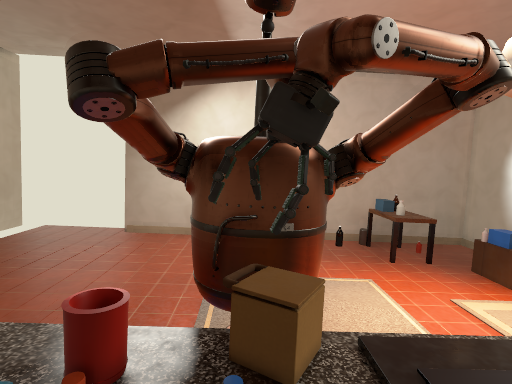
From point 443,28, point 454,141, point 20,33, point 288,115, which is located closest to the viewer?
point 288,115

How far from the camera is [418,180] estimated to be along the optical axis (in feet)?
18.52

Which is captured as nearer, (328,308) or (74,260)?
(328,308)

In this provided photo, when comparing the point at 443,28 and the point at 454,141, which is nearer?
the point at 443,28

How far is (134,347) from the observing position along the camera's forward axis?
1.921ft

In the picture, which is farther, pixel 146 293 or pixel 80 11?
pixel 80 11

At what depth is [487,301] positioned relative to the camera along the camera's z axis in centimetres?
315.0

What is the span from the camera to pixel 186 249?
459.9 centimetres

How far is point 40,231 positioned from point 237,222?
230.63 inches

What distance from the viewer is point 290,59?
1.724ft

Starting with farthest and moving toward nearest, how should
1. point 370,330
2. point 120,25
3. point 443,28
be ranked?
point 120,25, point 443,28, point 370,330

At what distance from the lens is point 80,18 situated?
3.86 meters

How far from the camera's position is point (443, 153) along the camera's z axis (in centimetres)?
561.6

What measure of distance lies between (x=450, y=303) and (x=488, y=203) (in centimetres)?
300.5

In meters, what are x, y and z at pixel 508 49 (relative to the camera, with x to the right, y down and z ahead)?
(1.482, -0.836, 1.794)

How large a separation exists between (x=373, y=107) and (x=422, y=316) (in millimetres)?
3843

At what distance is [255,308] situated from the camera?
523mm

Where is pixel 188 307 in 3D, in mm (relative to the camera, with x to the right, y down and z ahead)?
(-608, 1041, 2756)

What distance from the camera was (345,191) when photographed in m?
5.62

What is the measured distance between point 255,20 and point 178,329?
151.96 inches

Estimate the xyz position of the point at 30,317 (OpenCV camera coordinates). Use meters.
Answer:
(-1.814, 1.010, 2.460)

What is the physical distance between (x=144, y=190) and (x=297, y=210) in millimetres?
5182

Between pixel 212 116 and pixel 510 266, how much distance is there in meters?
4.73
